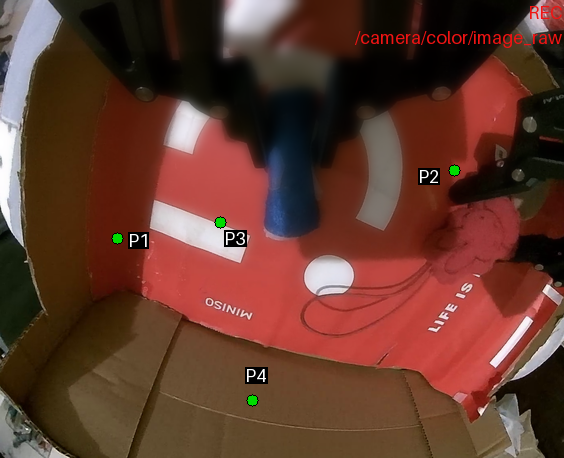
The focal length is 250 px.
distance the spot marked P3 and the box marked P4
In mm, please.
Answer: Around 117 mm
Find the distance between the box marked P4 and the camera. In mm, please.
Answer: Around 134 mm
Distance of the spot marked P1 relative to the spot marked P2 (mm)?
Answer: Around 221 mm
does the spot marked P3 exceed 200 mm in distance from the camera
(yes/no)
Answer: No
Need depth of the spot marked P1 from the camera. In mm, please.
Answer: Around 141 mm
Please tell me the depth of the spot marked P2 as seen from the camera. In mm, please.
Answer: Around 122 mm
